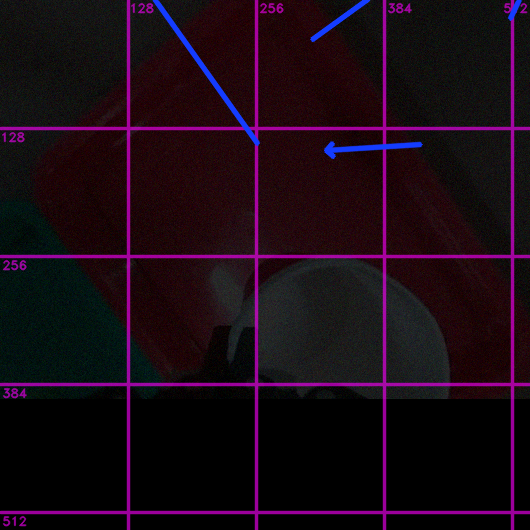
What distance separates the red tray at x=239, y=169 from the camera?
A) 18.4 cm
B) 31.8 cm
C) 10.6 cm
B)
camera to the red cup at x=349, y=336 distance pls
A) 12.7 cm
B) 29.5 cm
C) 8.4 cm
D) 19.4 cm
D)
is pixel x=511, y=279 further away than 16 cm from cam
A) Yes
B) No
A)
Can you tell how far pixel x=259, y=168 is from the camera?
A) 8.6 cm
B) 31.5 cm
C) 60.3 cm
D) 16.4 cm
B)
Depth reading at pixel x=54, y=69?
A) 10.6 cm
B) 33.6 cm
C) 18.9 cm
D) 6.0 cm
B)
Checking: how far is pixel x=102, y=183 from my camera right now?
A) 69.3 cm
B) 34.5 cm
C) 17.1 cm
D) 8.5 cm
B)
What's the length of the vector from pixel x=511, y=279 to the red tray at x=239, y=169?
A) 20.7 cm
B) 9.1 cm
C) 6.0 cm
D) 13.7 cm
A)
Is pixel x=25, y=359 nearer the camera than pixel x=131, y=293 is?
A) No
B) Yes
A)
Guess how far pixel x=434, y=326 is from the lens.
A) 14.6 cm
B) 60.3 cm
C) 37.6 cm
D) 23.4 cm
A)
